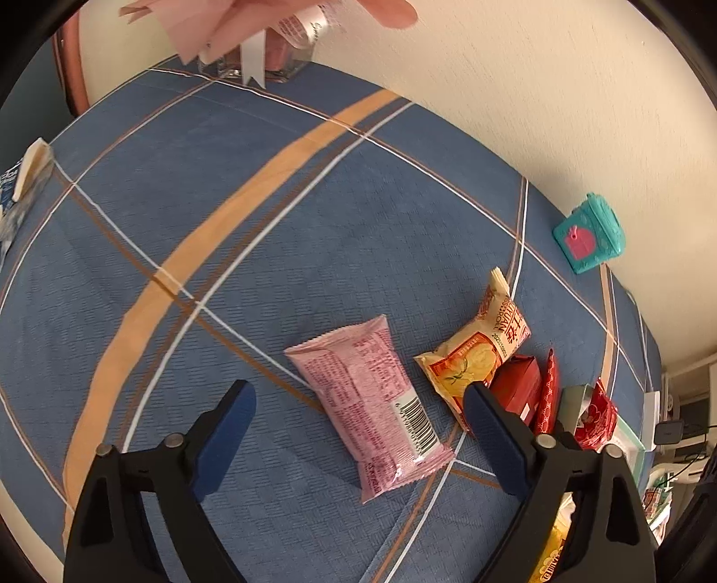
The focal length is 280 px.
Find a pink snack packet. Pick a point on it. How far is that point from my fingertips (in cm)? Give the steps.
Where the fingertips would meet: pixel (356, 380), depth ≈ 13.1 cm
Pink snack packet: pixel (372, 404), depth ≈ 13.3 cm
Ahead = object depth − fingertip depth = 13.3 − 13.1 = 0.2 cm
Right of the fingertips ≈ 0.8 cm
Down from the fingertips ≈ 1.3 cm
Straight-line distance = √(ahead² + right² + down²) = √(0.2² + 0.8² + 1.3²) = 1.5 cm
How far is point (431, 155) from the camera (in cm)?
26.5
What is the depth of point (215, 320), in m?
0.157
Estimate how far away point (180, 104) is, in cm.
20.9
